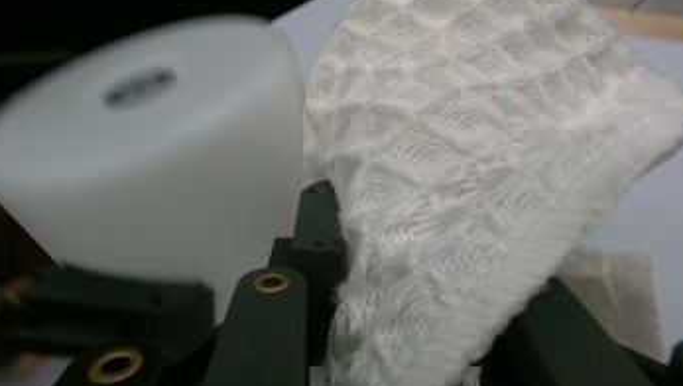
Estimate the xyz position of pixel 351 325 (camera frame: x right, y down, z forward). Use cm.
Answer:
(0.2, 2.3, 7.5)

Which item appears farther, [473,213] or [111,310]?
[111,310]

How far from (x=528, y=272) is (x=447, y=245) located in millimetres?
13

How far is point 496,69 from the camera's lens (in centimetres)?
8.3

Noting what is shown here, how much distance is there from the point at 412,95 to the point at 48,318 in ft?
0.311

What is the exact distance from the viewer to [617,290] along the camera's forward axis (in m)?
0.094

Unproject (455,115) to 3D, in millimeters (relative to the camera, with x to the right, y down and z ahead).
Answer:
(21, -15, 80)

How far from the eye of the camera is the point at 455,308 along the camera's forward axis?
6.4cm

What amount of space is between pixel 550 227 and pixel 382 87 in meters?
0.043

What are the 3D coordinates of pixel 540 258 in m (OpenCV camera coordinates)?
(0.030, 0.010, 0.065)

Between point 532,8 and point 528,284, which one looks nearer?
point 528,284

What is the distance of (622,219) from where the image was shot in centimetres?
21.8

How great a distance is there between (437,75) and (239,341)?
0.061 m

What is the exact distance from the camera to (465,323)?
0.063 meters

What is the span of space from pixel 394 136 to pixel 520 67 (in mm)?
28

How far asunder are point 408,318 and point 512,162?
0.032m

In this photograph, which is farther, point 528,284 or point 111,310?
point 111,310

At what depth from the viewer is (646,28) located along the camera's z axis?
386 millimetres

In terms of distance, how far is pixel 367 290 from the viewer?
0.076m

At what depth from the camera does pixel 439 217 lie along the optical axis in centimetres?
7.4

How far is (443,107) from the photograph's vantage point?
0.081 meters
